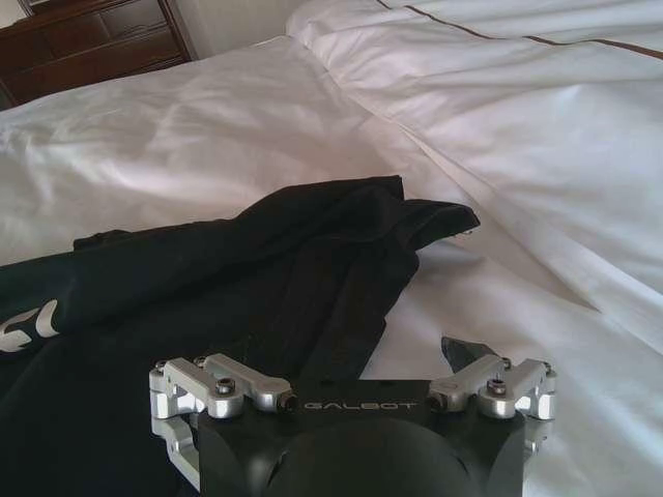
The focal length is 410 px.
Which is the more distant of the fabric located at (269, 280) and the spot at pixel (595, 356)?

the fabric located at (269, 280)

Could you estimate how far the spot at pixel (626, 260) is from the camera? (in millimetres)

216 millimetres

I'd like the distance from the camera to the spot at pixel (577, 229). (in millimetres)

240 millimetres

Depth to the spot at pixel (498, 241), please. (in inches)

11.0 inches

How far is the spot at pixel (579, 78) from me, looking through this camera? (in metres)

0.332 metres

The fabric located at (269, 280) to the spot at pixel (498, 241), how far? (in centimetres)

16.2 centimetres

